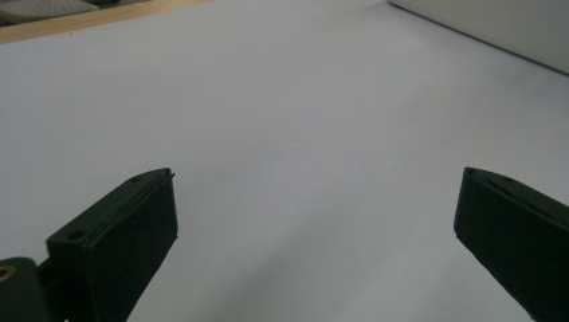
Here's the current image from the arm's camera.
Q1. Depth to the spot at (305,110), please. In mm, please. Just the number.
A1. 246

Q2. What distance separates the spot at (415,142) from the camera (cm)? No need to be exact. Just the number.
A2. 23

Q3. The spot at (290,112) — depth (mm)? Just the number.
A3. 244

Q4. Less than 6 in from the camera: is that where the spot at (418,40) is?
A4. no

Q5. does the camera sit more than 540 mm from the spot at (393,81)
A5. no

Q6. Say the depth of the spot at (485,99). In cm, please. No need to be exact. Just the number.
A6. 28

